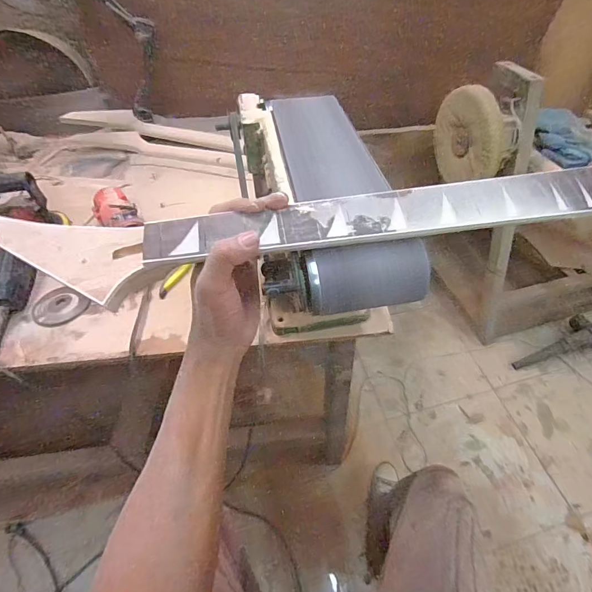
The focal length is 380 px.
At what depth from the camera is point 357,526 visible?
1048 millimetres

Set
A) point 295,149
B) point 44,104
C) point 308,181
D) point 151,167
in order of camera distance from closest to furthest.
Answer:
point 308,181 < point 295,149 < point 151,167 < point 44,104

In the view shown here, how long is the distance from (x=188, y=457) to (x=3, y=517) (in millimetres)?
1083

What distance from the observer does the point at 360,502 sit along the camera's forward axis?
1.080m

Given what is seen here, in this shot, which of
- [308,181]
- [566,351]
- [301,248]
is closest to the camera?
[301,248]

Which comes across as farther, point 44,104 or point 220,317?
point 44,104

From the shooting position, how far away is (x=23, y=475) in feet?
3.534

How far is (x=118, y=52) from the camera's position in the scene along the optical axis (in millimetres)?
959

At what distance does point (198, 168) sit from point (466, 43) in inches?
34.77

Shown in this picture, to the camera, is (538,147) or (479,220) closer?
(479,220)

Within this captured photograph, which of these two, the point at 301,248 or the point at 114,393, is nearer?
the point at 301,248

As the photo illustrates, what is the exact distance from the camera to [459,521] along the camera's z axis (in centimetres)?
57.3

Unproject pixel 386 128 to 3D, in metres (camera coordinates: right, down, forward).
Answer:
(0.328, -0.606, 1.316)

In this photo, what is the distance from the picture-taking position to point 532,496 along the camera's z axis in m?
1.040

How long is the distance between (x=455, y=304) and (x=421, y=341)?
20.9cm

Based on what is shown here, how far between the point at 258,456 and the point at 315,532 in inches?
9.85

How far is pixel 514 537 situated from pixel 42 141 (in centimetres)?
162.3

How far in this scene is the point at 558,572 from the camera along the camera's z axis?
93.0 cm

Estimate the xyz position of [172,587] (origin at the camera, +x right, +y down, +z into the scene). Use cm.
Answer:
(-8.9, 21.2, 29.0)

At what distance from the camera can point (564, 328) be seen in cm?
134.8

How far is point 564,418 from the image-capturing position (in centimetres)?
117.5

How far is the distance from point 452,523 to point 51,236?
645mm

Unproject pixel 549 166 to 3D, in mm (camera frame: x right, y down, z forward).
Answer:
(732, -373, 1033)
